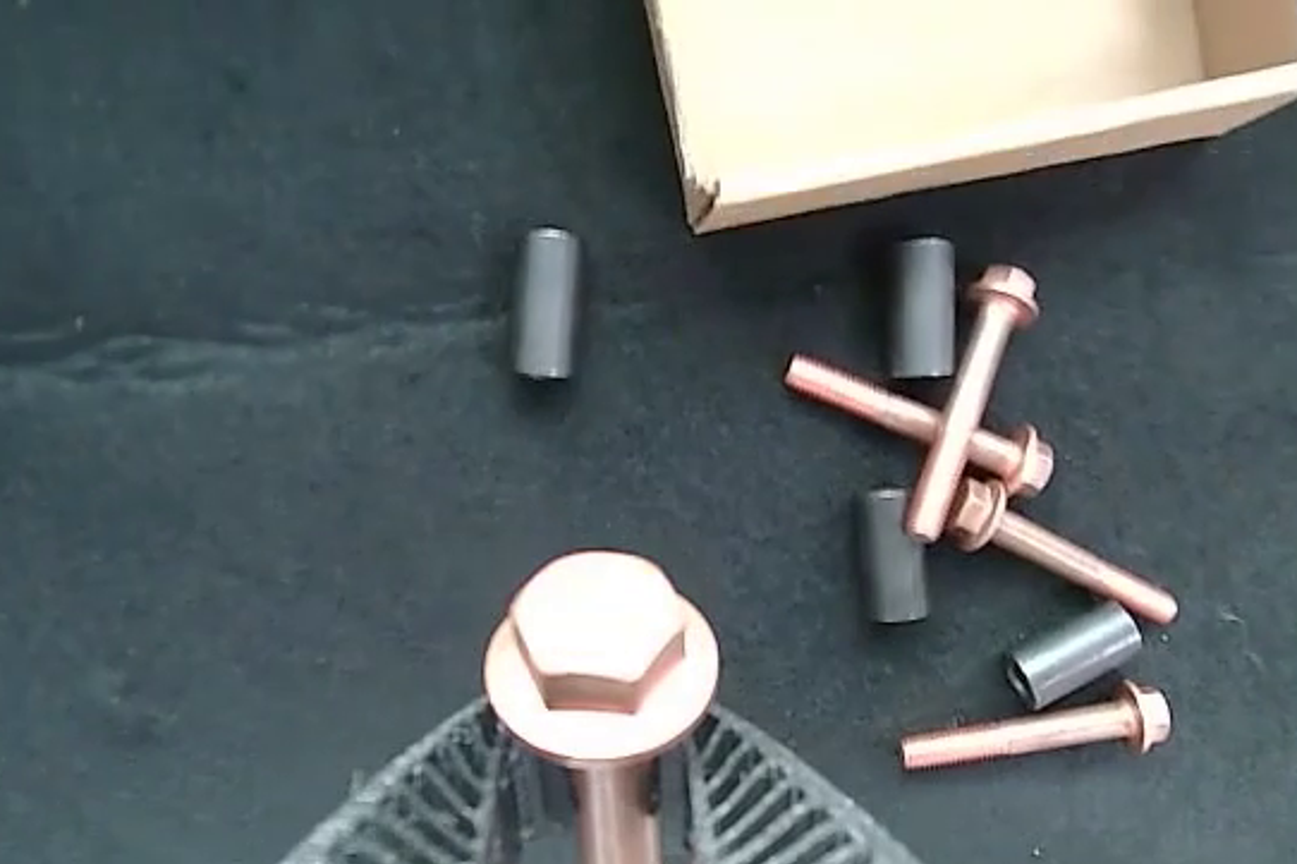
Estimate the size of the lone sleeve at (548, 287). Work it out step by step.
True size ≈ 3.9 cm
Opposite edges: (541, 382), (553, 226)
Apparent size = √((553 - 541)² + (382 - 226)²) = 156 px
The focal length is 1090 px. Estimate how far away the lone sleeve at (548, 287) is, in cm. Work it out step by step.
Depth = focal length · true size / apparent size = 1090 · 3.9 / 156 = 27.2 cm
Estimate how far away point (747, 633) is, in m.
0.293
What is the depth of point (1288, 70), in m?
0.275
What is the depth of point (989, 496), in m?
0.290
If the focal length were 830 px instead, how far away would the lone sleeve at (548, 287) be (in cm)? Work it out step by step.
Depth = focal length · true size / apparent size = 830 · 3.9 / 156 = 20.8 cm
